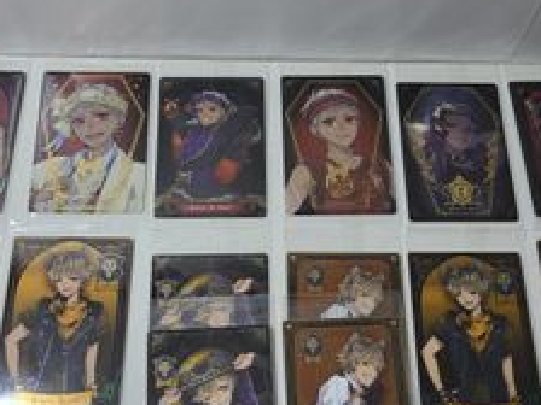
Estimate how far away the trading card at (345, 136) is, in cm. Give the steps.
Edge pixels: (338, 76), (338, 214)
Physical span: about 7.6 cm
Span in the image = 214 - 76 = 138 px
Focal length: about 630 px
Distance = focal length * physical span / span in the image = 630 * 7.6 / 138 = 34.7 cm
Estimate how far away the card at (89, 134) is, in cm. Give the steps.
Edge pixels: (89, 72), (89, 212)
Physical span: about 7.7 cm
Span in the image = 212 - 72 = 140 px
Distance = focal length * physical span / span in the image = 630 * 7.7 / 140 = 34.6 cm
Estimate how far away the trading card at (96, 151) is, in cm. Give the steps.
Edge pixels: (89, 72), (89, 212)
Physical span: about 7.6 cm
Span in the image = 212 - 72 = 140 px
Distance = focal length * physical span / span in the image = 630 * 7.6 / 140 = 34.2 cm
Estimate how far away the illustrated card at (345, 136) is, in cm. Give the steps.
Edge pixels: (338, 76), (338, 214)
Physical span: about 7.6 cm
Span in the image = 214 - 76 = 138 px
Distance = focal length * physical span / span in the image = 630 * 7.6 / 138 = 34.7 cm
